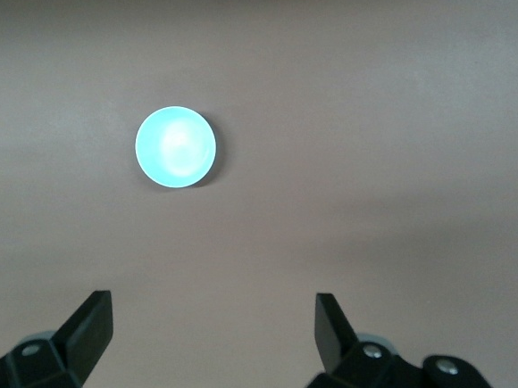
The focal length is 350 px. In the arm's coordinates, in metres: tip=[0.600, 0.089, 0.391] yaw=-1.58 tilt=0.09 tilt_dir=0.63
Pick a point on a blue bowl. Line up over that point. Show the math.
Blue bowl: pixel (175, 146)
Going straight down, the gripper lands at: (244, 201)
Error right in the picture ~ -0.108 m
Error up in the picture ~ 0.090 m
Picture right, in the arm's axes = (cos(yaw), sin(yaw)) = (cos(-1.58), sin(-1.58)) = (-0.009, -1.000)
Picture up, in the arm's axes = (-sin(yaw), cos(yaw)) = (1.000, -0.009)
Move = error right * picture right + error up * picture up = -0.108 * (-0.009, -1.000) + 0.090 * (1.000, -0.009) = (0.091, 0.107) m
Target = tip + move = (0.600, 0.089) + (0.091, 0.107) = (0.691, 0.196) m
Length of the move = sqrt(0.091**2 + 0.107**2) = 0.140 m
Already lined up (within 0.02 m)? 0.140 >= 0.02, so no
